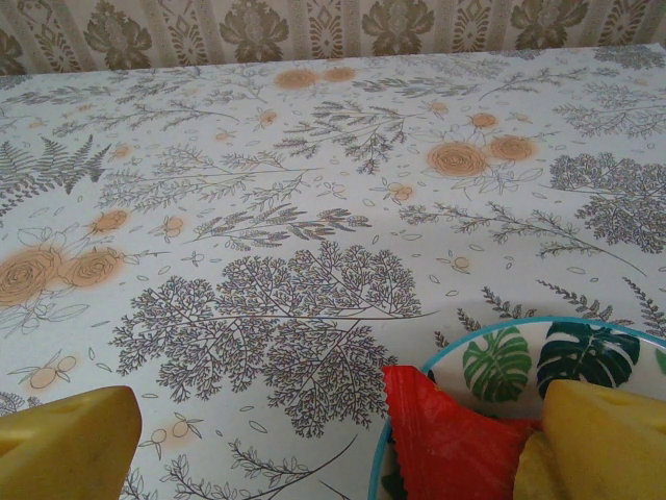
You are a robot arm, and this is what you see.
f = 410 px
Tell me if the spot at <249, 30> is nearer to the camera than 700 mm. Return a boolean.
True
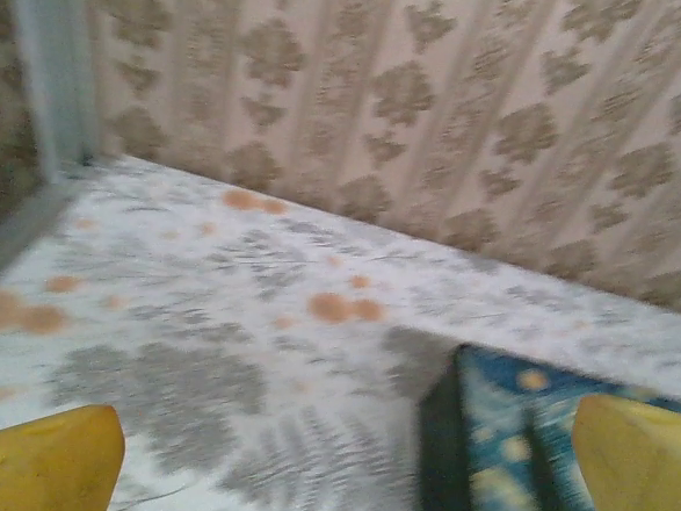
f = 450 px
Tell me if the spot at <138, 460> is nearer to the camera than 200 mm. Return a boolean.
False
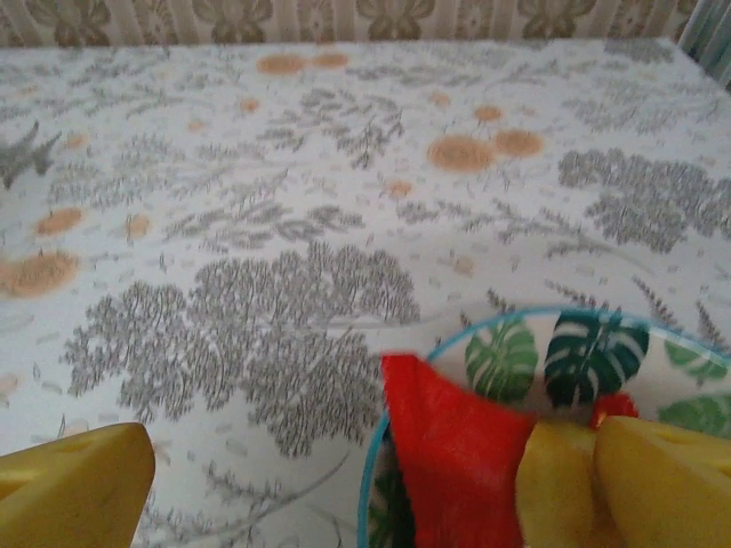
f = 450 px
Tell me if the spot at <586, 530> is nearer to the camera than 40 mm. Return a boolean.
False
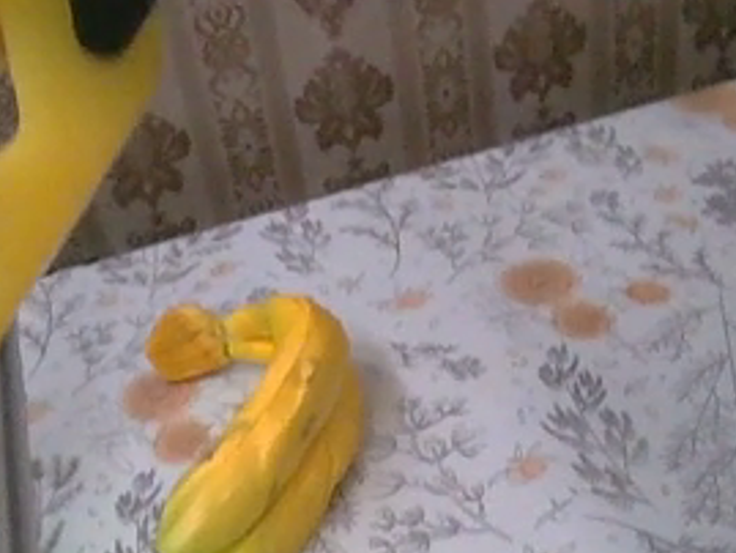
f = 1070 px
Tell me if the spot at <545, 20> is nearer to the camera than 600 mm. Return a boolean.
False
